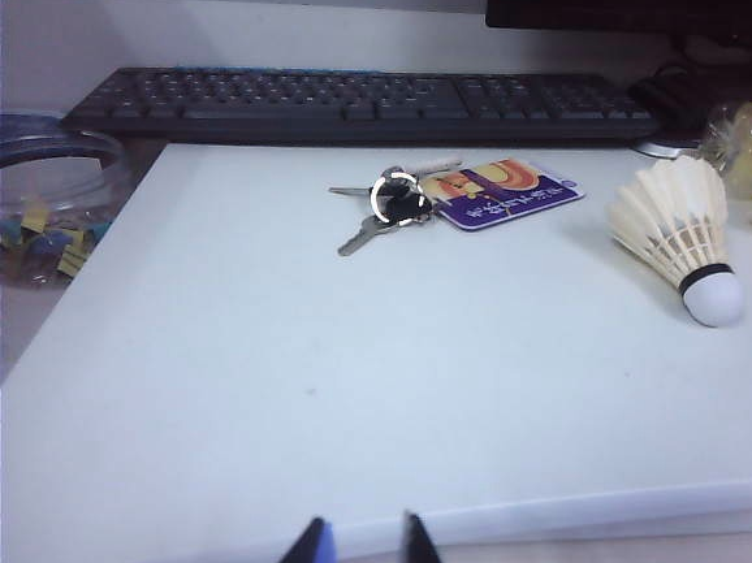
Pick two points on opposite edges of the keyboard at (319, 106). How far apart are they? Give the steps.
Actual span ≈ 43.0 cm
Opposite edges: (80, 103), (647, 112)
Apparent span = √((647 - 80)² + (112 - 103)²) = 567 px
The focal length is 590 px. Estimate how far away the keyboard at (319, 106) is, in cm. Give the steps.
Distance = focal length × actual span / apparent span = 590 × 43.0 / 567 = 44.7 cm
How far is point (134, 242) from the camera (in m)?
0.325
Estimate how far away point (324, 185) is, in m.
0.396
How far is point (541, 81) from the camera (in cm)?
53.0
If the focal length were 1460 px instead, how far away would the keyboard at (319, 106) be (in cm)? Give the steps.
Distance = focal length × actual span / apparent span = 1460 × 43.0 / 567 = 110.7 cm
